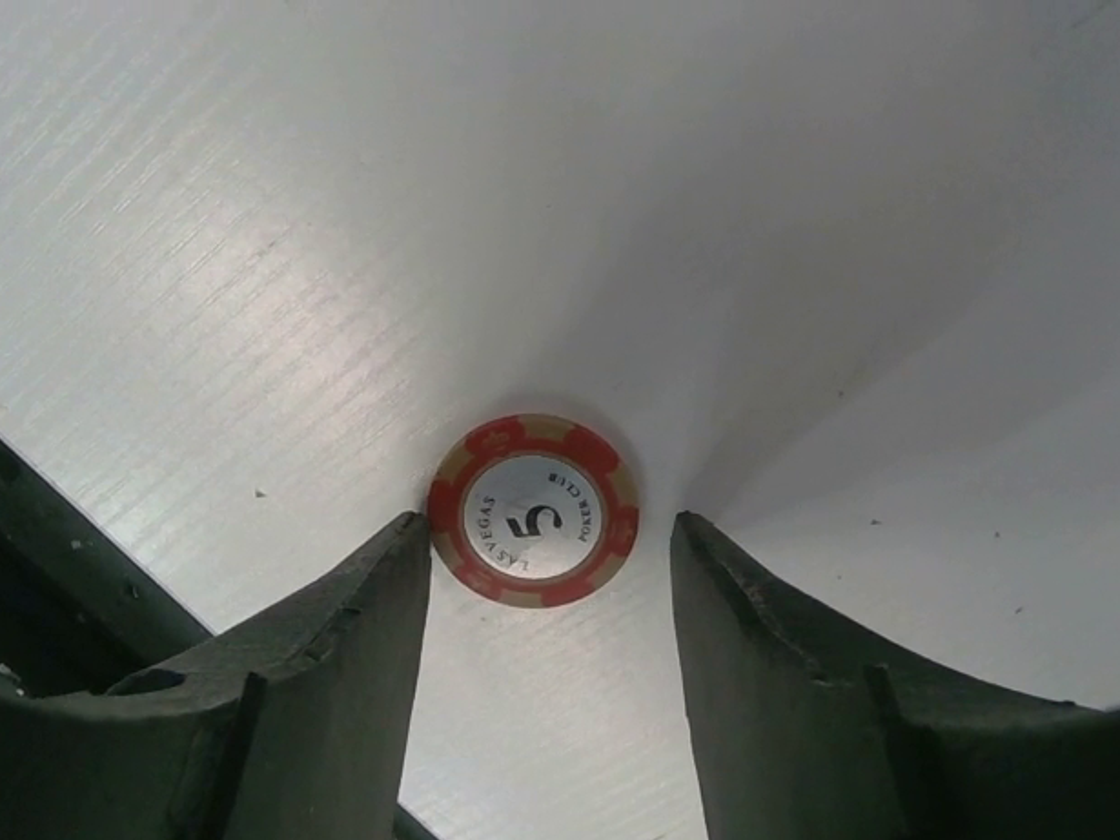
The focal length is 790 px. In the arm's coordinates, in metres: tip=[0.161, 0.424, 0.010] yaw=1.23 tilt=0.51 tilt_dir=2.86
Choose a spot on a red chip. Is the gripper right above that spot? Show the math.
Red chip: at (532, 492)
Going straight down, the gripper lands at: (550, 524)
Error right in the image ≈ -0.003 m
Error up in the image ≈ 0.006 m
Image right, in the arm's axes = (cos(yaw), sin(yaw)) = (cos(1.23), sin(1.23)) = (0.334, 0.942)
Image up, in the arm's axes = (-sin(yaw), cos(yaw)) = (-0.942, 0.334)
Move = error right × image right + error up × image up = -0.003 × (0.334, 0.942) + 0.006 × (-0.942, 0.334) = (-0.007, -0.001) m
New position = tip + move = (0.161, 0.424) + (-0.007, -0.001) = (0.154, 0.423) m
Distance to move = √((-0.007)² + (-0.001)²) = 0.007 m
Lined up (within 0.02 m)? 0.007 < 0.02, so yes
